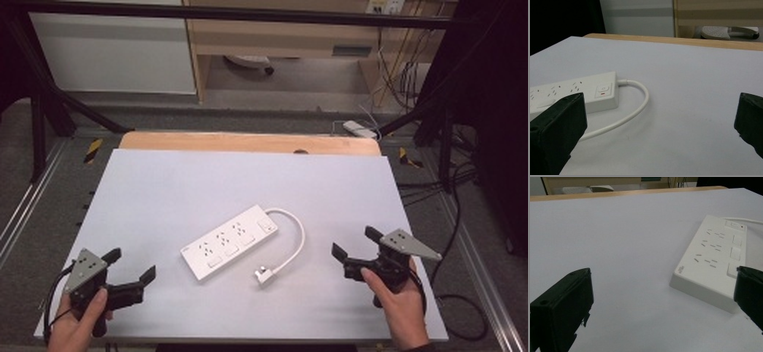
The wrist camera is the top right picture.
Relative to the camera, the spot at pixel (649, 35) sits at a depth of 1622 millimetres.
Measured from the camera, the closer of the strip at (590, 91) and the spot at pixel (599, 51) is the strip at (590, 91).
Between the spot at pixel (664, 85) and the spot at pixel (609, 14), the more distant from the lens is the spot at pixel (609, 14).
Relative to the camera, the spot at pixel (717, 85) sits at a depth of 284 millimetres.
